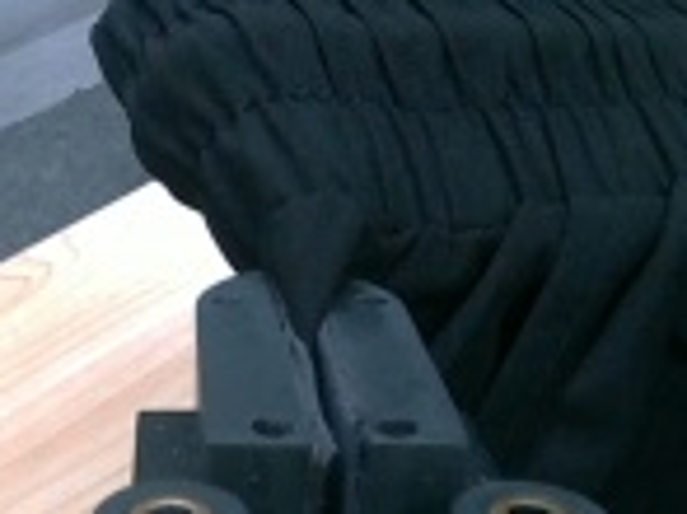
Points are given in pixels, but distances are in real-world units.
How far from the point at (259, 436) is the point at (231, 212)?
2.2 inches
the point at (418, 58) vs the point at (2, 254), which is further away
the point at (2, 254)
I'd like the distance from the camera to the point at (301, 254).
4.5 inches
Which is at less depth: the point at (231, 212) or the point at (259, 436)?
the point at (259, 436)
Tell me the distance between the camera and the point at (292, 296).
4.3 inches
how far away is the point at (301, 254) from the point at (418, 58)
2.0 inches
